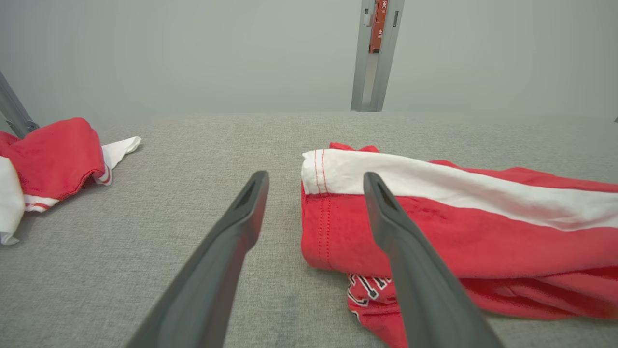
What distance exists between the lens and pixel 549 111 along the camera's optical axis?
28.58 inches

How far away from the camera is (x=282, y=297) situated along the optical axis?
0.153 m

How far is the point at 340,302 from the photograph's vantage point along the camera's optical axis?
0.495 feet

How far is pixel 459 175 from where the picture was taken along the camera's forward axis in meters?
0.151

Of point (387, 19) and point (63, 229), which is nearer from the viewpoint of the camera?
point (63, 229)

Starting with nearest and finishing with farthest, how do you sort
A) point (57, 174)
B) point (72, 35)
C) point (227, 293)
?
point (227, 293) → point (57, 174) → point (72, 35)

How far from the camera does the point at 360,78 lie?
0.645m

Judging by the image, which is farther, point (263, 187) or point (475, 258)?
point (475, 258)

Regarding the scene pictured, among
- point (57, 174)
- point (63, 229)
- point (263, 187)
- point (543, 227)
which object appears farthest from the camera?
point (57, 174)

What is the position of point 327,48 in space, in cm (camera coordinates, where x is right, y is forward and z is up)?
(4.9, 59.7, 30.0)

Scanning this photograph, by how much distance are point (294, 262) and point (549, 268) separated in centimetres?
15.3

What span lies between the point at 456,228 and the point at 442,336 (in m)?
0.103

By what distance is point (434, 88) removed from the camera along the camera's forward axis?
2.180 feet

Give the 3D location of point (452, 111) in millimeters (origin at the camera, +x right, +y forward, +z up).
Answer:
(438, 708, 166)

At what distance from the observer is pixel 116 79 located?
603mm

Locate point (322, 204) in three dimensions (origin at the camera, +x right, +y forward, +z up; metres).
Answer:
(0.009, 0.156, -0.026)

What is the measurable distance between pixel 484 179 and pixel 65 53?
0.884 meters

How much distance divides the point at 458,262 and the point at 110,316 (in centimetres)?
21.4

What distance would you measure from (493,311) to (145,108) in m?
0.813

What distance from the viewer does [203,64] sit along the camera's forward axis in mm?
599

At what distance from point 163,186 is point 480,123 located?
441 millimetres

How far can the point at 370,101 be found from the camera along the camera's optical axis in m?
0.691

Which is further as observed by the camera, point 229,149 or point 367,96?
point 367,96
